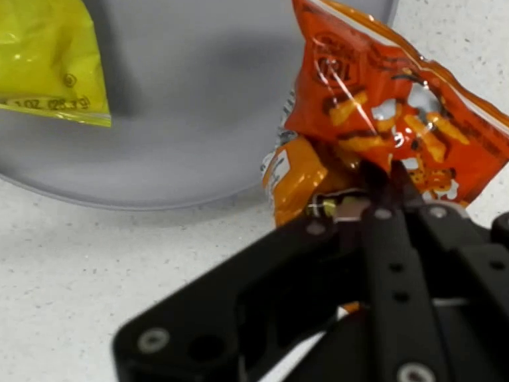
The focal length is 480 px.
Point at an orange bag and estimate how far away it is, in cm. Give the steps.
Location: (380, 105)
Endpoints: (303, 60), (507, 161)
Apparent span = sqrt((507 - 303)**2 + (161 - 60)**2) = 228 px
Actual span ~ 7.3 cm
Distance = focal length * actual span / apparent span = 480 * 7.3 / 228 = 15.4 cm
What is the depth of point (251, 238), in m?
0.31
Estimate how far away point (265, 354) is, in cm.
10.6
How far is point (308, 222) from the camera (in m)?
0.12
